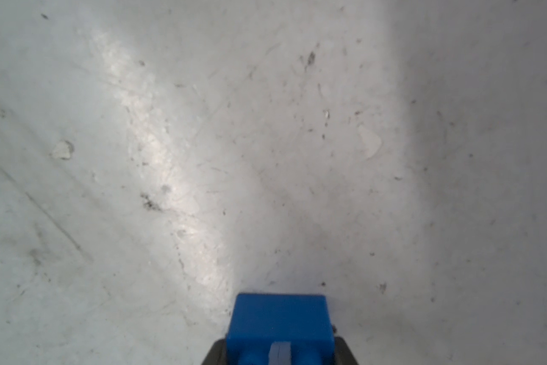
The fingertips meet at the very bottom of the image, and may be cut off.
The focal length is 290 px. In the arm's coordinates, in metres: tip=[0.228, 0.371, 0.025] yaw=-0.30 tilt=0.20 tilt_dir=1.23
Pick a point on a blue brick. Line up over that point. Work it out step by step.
Blue brick: at (279, 337)
Going straight down, the gripper lands at: (283, 355)
Offset right in the picture: about -0.001 m
Offset up in the picture: about 0.013 m
Picture right, in the arm's axes = (cos(yaw), sin(yaw)) = (cos(-0.30), sin(-0.30)) = (0.955, -0.296)
Picture up, in the arm's axes = (-sin(yaw), cos(yaw)) = (0.296, 0.955)
Move = offset right * picture right + offset up * picture up = -0.001 * (0.955, -0.296) + 0.013 * (0.296, 0.955) = (0.003, 0.013) m
New position = tip + move = (0.228, 0.371) + (0.003, 0.013) = (0.231, 0.384) m
Distance to move = sqrt(0.003^2 + 0.013^2) = 0.013 m
Lined up before moving (within 0.02 m)? 0.013 < 0.02, so yes
